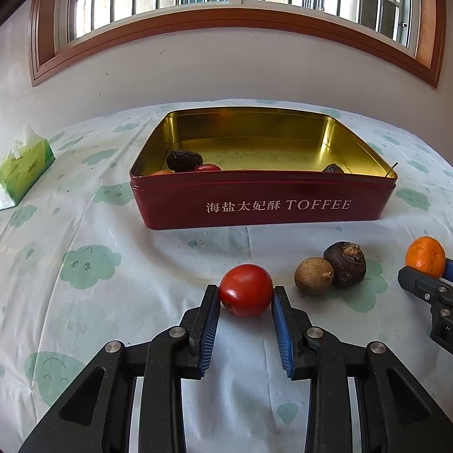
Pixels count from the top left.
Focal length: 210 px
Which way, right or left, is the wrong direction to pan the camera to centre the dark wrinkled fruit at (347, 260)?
left

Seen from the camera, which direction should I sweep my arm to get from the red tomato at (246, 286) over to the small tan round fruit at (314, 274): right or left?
right

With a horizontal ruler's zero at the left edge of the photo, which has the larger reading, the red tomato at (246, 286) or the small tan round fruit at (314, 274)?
the small tan round fruit

